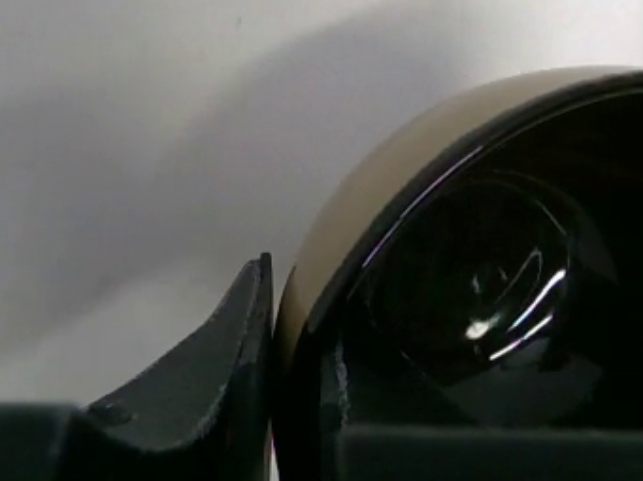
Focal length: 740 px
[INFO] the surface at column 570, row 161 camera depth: 16.0 cm.
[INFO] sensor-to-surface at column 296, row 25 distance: 18.3 cm.
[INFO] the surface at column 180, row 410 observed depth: 7.9 cm.
